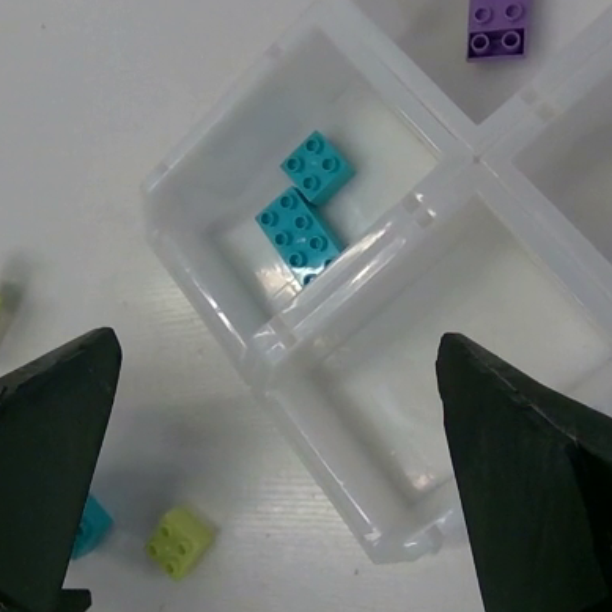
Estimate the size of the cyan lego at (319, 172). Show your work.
Physical size ≈ 3.5 cm
Endpoints: (296, 149), (337, 190)
Apparent size = √((337 - 296)² + (190 - 149)²) = 58 px
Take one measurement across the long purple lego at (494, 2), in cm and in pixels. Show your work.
Physical size ≈ 3.0 cm
Endpoints: (470, 2), (528, 3)
Apparent size = √((528 - 470)² + (3 - 2)²) = 58 px
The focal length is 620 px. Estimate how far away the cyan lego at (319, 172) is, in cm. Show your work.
Depth = focal length · physical size / apparent size = 620 · 3.5 / 58 = 37.4 cm
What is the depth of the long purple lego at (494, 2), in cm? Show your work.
Depth = focal length · physical size / apparent size = 620 · 3.0 / 58 = 32.1 cm
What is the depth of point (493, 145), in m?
0.273
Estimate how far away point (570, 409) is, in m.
0.095
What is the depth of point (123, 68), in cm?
45.3
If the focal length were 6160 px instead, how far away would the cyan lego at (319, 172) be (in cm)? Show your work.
Depth = focal length · physical size / apparent size = 6160 · 3.5 / 58 = 371.7 cm
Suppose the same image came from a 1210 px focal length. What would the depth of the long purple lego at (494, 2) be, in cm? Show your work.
Depth = focal length · physical size / apparent size = 1210 · 3.0 / 58 = 62.6 cm
